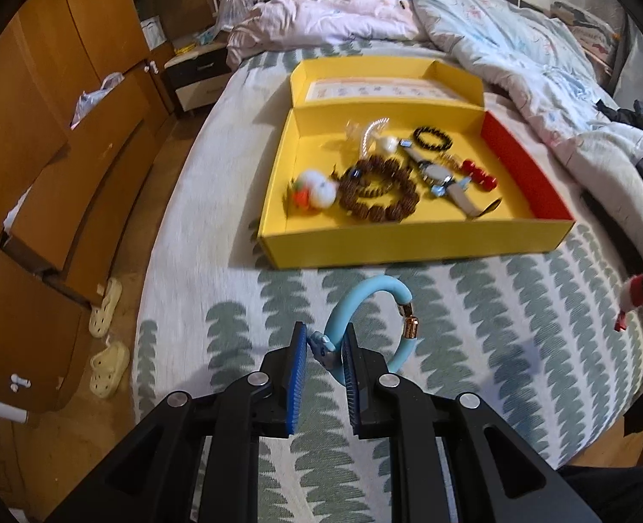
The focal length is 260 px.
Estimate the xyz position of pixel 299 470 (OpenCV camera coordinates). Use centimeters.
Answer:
(-1.7, 16.6, 16.1)

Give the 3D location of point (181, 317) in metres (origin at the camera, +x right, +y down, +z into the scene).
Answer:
(-0.151, 0.061, 0.253)

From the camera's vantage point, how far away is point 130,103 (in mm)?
699

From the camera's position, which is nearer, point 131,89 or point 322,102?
point 322,102

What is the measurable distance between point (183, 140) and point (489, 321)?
1.552 m

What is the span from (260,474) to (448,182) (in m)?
0.351

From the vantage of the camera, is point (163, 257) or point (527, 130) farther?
point (527, 130)

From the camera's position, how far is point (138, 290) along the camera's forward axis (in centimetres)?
77.7

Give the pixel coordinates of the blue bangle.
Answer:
(372, 315)

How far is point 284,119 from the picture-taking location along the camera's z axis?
40.2 cm

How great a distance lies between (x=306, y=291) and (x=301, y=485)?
0.591ft

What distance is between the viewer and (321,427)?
185mm

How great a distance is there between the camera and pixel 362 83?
0.432 metres

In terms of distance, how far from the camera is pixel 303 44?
25.59 inches

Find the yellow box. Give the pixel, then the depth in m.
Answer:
(413,246), 0.229 m

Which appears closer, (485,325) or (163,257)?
(485,325)

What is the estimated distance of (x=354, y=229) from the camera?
0.212 m

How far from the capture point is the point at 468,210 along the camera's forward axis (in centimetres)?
26.0

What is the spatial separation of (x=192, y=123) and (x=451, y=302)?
5.483 feet
